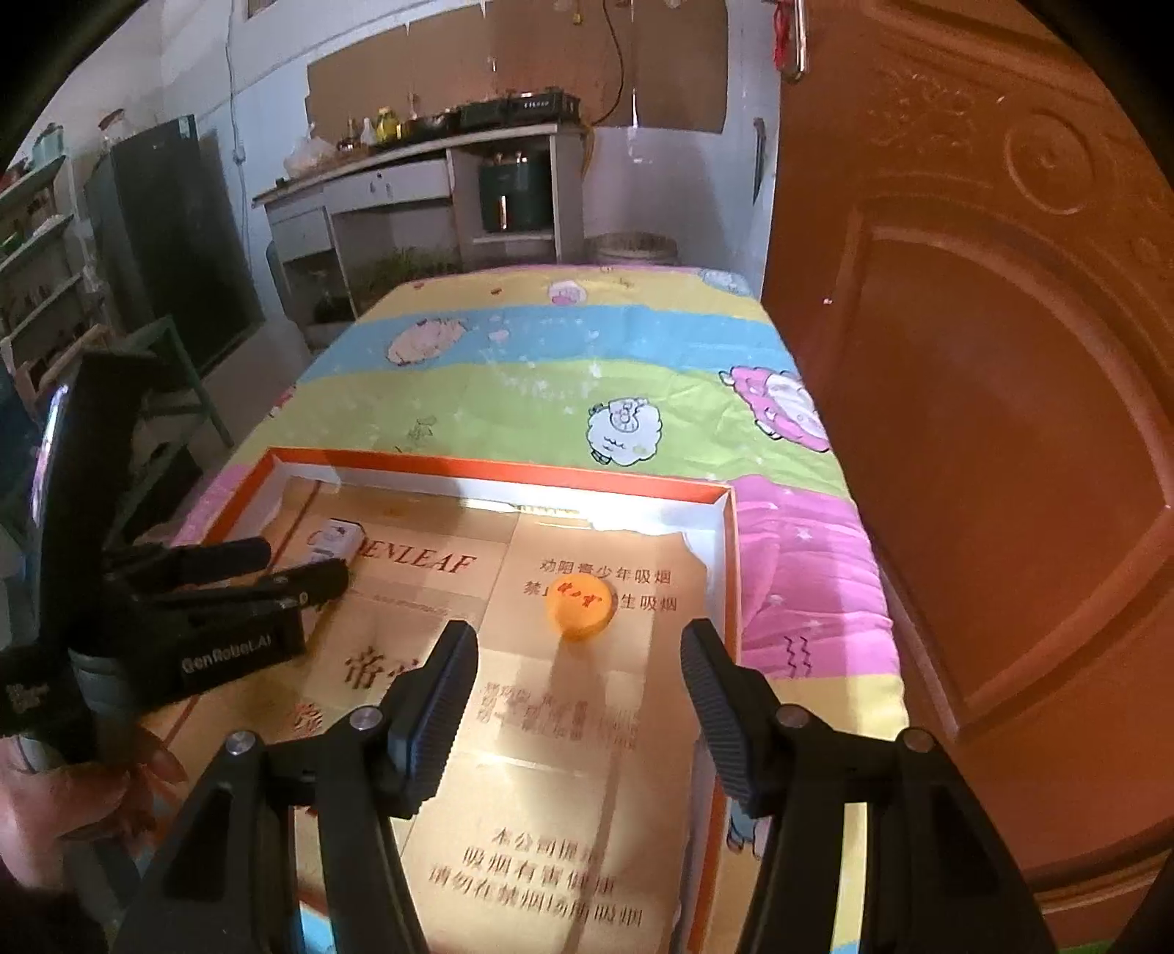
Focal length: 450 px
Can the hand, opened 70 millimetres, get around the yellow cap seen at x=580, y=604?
Yes
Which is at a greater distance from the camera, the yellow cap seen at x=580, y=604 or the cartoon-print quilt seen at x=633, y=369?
The cartoon-print quilt
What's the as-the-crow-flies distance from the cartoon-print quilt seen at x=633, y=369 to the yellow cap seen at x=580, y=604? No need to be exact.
Approx. 22 centimetres
